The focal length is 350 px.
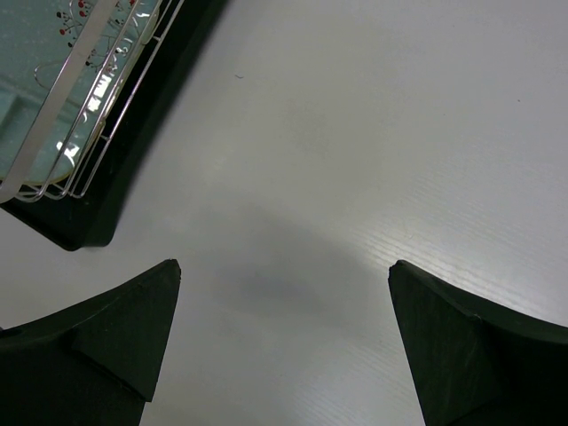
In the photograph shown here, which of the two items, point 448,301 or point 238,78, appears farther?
point 238,78

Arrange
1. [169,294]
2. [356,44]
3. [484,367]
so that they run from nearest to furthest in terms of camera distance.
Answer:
1. [484,367]
2. [169,294]
3. [356,44]

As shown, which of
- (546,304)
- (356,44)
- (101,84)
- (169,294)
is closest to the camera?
(169,294)

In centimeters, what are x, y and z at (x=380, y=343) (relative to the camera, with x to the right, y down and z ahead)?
(8.1, 11.3, 31.3)

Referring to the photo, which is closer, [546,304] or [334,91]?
[546,304]

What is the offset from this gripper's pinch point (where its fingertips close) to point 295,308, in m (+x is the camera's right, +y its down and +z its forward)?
(0.008, 0.065, 0.182)

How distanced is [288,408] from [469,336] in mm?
283

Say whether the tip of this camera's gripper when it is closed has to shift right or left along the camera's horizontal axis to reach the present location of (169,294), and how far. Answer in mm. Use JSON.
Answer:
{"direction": "left", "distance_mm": 44}

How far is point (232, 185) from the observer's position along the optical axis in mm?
358

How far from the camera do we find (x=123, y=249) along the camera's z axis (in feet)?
1.220

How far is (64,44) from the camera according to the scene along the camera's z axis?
0.290 meters

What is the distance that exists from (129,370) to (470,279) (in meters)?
0.291

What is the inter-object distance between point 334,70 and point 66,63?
0.234 m

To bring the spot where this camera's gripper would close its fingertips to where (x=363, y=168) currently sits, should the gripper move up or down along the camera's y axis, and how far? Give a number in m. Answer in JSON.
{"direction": "up", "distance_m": 0.069}

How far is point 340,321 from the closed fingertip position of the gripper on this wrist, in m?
0.195

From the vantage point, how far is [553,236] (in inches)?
11.73

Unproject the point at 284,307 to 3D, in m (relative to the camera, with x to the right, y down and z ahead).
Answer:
(-0.006, 0.086, 0.333)

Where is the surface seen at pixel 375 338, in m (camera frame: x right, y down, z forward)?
(0.077, 0.110, 0.314)

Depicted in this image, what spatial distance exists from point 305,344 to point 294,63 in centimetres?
28.2

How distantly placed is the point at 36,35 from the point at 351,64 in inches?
10.77

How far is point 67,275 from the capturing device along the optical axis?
0.381 m

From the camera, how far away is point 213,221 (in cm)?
35.7

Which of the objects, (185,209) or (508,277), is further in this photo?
(185,209)

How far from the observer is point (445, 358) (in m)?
0.097

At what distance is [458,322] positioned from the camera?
9.0cm

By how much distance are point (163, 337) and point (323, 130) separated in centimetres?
26.7

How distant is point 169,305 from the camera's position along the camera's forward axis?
13.6 cm
